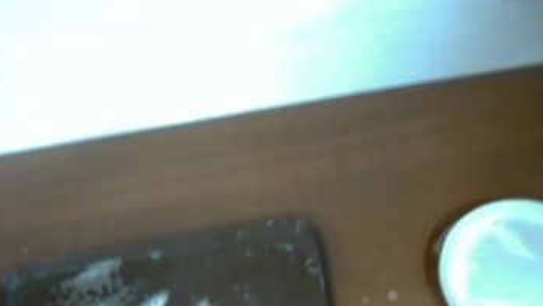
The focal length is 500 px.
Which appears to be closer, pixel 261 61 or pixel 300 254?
pixel 300 254

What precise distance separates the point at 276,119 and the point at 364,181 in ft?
0.59

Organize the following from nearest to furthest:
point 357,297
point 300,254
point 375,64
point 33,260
1. point 357,297
2. point 300,254
3. point 33,260
4. point 375,64

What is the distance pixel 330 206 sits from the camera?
64.9 cm

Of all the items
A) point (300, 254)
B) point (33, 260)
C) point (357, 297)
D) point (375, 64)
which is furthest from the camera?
point (375, 64)

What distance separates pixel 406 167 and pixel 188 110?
1.095 ft

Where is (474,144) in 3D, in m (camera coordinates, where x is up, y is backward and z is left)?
(0.013, -0.674, -0.284)

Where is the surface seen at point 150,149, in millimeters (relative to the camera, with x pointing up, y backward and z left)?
(4, -774, 175)

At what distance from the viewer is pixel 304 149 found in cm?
72.0

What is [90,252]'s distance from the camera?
664 mm

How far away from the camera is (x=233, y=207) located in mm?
675

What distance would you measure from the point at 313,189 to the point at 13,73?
417mm

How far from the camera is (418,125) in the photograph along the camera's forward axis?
0.71 metres

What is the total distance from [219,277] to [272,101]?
0.29 metres

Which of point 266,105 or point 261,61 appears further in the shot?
point 266,105

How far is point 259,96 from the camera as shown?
2.527ft

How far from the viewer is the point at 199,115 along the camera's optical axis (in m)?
0.79

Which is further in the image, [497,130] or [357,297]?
[497,130]

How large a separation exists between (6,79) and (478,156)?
635 millimetres

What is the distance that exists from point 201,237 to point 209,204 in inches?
2.11

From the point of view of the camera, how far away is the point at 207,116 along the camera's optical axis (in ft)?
2.59

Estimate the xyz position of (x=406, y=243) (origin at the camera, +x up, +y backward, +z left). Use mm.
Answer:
(-110, -591, -165)

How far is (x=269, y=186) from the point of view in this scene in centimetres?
68.8
